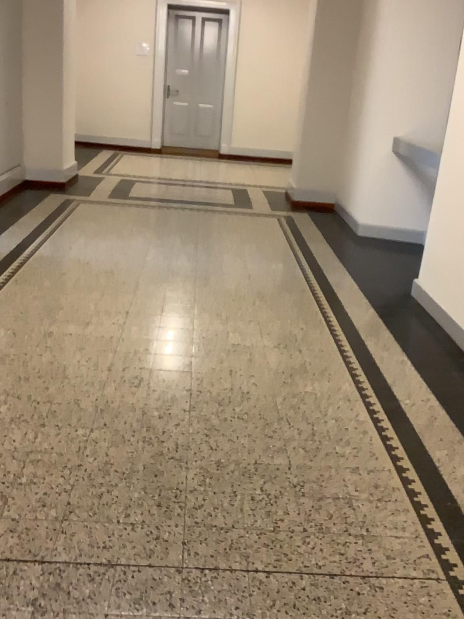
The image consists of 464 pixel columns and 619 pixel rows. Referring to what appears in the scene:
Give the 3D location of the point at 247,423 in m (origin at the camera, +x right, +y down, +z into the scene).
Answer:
(0.07, 0.49, 3.04)

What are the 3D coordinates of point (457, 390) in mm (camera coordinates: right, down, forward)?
(1115, 402, 3483)

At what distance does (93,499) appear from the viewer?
244 cm

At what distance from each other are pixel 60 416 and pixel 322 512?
1.16 m

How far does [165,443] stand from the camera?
9.29 feet

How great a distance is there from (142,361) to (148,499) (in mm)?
1163

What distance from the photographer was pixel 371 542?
2346mm

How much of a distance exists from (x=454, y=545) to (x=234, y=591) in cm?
78

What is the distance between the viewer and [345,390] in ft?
11.3

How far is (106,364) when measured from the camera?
3474 mm

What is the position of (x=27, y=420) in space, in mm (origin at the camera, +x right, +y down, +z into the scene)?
(-838, 454, 2894)

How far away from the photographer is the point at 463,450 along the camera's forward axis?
295cm

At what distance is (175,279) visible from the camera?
487 centimetres

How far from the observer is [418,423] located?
3.14 m

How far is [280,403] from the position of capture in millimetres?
3248
